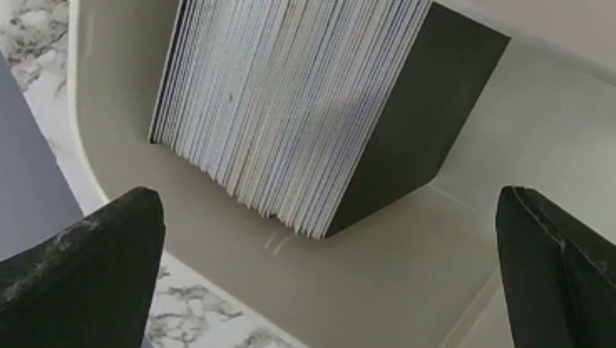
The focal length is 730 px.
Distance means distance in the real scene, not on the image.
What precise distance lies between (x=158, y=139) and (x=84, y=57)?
0.115 feet

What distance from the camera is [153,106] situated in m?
0.208

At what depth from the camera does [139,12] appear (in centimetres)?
18.6

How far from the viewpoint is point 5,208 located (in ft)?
1.254

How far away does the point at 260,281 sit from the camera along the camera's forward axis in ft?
0.630

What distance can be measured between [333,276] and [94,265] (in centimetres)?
9.5

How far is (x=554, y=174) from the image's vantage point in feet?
0.693

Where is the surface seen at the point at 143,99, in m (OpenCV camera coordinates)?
(-0.046, -0.021, 0.205)

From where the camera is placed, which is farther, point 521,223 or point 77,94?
point 77,94

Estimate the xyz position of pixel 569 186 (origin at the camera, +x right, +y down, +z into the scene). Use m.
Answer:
(0.078, 0.004, 0.210)

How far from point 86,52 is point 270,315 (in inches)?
3.18

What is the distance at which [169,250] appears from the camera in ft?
0.643

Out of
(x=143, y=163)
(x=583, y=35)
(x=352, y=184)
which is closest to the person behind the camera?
(x=583, y=35)

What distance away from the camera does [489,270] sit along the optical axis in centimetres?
21.3

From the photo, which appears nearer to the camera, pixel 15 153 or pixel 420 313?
pixel 420 313

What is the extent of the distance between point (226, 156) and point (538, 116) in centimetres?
9.0

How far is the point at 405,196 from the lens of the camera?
9.03 inches

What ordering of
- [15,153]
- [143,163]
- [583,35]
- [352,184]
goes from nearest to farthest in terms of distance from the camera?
[583,35]
[352,184]
[143,163]
[15,153]

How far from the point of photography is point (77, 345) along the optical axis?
0.352ft

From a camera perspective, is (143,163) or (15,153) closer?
(143,163)

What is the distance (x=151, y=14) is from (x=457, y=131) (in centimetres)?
9.6

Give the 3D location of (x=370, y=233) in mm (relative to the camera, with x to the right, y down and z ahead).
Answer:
(19, 17, 213)
